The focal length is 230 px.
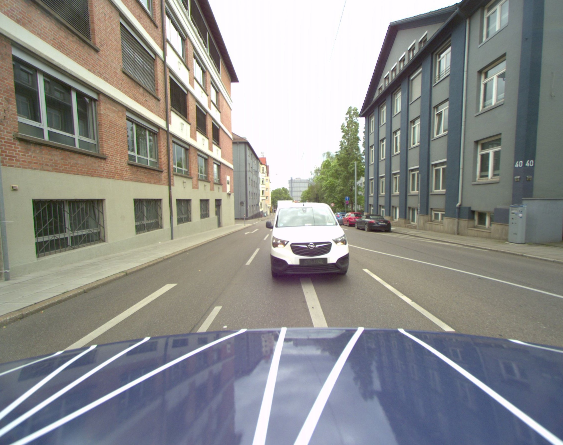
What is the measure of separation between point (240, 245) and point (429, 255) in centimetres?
847

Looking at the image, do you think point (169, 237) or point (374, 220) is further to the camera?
point (374, 220)

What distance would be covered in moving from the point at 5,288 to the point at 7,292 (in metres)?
0.33

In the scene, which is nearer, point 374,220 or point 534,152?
point 534,152

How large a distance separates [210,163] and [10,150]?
15002 millimetres

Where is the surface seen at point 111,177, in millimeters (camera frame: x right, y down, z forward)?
(-6402, -1700, 8625)

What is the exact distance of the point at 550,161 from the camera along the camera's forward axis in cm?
961

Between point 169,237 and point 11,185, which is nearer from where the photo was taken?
point 11,185

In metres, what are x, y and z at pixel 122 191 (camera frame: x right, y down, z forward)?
(-6.36, -1.25, 9.16)

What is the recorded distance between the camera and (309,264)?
15.7 feet

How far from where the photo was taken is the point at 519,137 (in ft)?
31.8

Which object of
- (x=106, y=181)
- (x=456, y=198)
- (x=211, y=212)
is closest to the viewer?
(x=106, y=181)

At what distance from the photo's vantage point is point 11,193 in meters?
5.45

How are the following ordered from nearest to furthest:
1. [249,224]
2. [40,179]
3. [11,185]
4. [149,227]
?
[11,185] → [40,179] → [149,227] → [249,224]

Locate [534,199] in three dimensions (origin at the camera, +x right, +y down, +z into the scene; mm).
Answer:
(11113, -1035, 9838)

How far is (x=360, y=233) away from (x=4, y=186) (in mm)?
17154

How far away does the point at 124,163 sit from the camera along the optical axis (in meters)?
9.24

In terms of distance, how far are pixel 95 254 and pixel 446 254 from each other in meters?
12.8

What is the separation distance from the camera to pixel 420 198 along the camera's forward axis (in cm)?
1680

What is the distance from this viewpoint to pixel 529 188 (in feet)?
31.6

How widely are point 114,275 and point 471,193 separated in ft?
55.2

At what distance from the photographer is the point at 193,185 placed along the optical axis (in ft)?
53.3

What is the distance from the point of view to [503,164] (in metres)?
10.6
